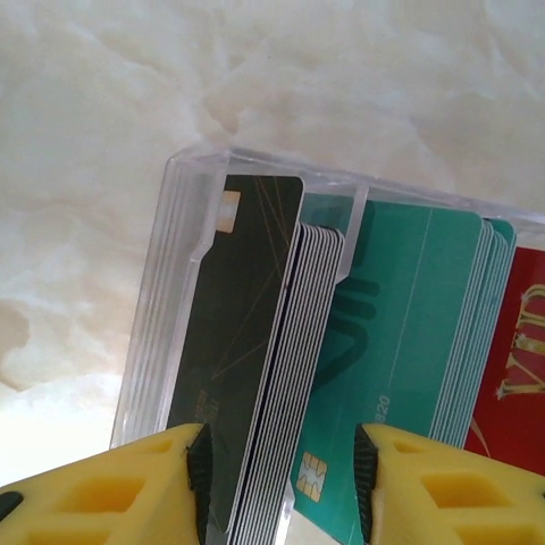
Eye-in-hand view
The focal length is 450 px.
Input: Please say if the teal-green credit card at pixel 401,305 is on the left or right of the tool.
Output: right
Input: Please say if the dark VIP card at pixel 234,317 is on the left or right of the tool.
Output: left
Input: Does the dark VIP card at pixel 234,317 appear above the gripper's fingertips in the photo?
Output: yes
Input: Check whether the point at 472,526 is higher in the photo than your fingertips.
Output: no
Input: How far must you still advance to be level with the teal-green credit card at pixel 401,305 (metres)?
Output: ~0.017m
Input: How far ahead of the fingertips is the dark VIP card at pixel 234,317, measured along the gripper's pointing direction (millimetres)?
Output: ~21mm
